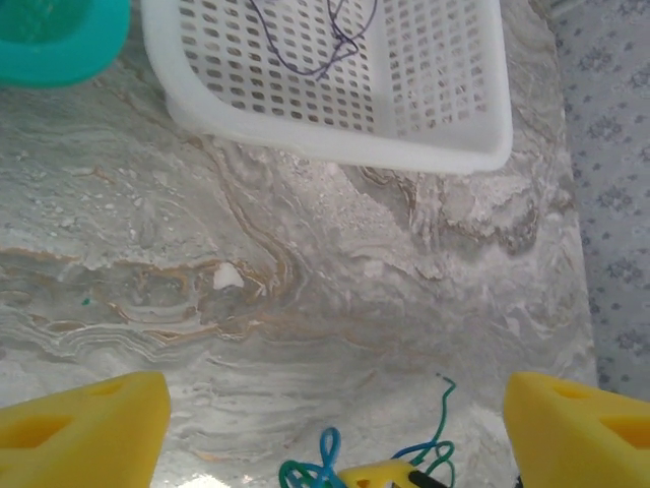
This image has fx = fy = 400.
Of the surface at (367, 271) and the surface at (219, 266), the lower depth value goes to the surface at (219, 266).
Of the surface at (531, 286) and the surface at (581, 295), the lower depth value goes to the surface at (531, 286).
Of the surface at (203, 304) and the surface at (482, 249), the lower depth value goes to the surface at (203, 304).
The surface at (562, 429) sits 71 mm from the camera.
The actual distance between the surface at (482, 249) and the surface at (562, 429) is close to 400 mm.
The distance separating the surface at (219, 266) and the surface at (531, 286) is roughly 414 mm.
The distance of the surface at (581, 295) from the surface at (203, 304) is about 576 mm.
